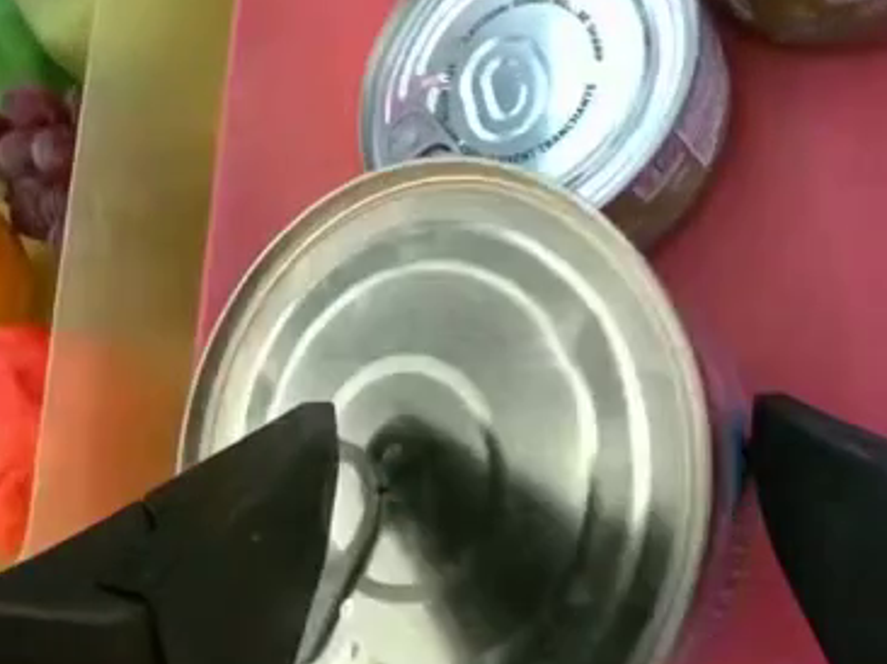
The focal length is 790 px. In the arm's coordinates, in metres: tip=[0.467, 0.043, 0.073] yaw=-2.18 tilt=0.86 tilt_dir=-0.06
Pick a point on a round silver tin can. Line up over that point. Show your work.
Round silver tin can: pixel (461, 401)
Spot straight below the gripper: (539, 423)
Error right in the image ≈ -0.009 m
Error up in the image ≈ 0.003 m
Image right, in the arm's axes = (cos(yaw), sin(yaw)) = (cos(-2.18), sin(-2.18)) = (-0.572, -0.820)
Image up, in the arm's axes = (-sin(yaw), cos(yaw)) = (0.820, -0.572)
Move = error right * image right + error up * image up = -0.009 * (-0.572, -0.820) + 0.003 * (0.820, -0.572) = (0.008, 0.006) m
New position = tip + move = (0.467, 0.043) + (0.008, 0.006) = (0.475, 0.049) m
Distance to move = sqrt(0.008^2 + 0.006^2) = 0.010 m
Lined up before the move (within 0.02 m)? 0.010 < 0.02, so yes
